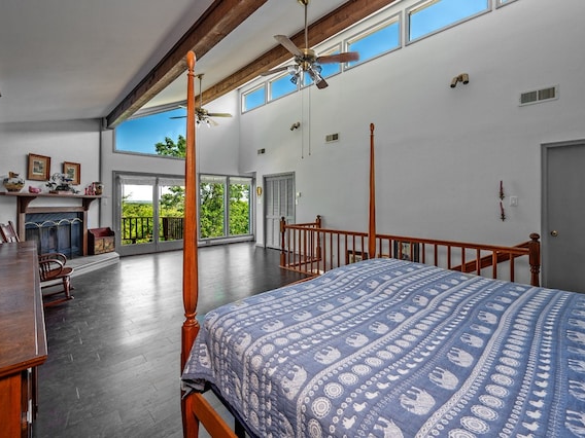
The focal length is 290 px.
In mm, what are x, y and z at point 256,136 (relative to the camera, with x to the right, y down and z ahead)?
(-986, -2320, 7983)

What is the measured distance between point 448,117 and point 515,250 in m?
2.44

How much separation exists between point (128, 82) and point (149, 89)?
453 millimetres

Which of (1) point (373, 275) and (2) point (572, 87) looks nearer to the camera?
(1) point (373, 275)

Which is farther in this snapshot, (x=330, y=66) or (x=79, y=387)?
(x=330, y=66)

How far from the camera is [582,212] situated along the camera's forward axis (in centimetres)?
333

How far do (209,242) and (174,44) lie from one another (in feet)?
17.9

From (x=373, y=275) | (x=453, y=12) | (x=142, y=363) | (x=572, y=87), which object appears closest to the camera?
(x=373, y=275)

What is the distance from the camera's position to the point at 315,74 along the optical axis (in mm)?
3532

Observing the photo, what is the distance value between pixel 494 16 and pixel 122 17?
181 inches

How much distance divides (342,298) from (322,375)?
713 millimetres

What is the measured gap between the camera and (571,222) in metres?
3.41

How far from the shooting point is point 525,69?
12.0 ft

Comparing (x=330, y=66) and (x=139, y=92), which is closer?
(x=139, y=92)

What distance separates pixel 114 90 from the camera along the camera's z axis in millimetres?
4503

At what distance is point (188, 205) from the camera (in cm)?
149

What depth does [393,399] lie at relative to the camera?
763mm

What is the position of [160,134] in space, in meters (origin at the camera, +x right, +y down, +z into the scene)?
(-3.37, -2.17, 7.32)

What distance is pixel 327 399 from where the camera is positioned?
797mm

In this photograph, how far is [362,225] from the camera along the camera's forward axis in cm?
548

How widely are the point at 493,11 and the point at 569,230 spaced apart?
3.09m

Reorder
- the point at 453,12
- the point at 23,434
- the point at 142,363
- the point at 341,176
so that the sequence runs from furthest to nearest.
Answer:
the point at 341,176 → the point at 453,12 → the point at 142,363 → the point at 23,434

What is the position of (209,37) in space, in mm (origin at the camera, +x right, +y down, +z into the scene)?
(-850, -1872, 2948)
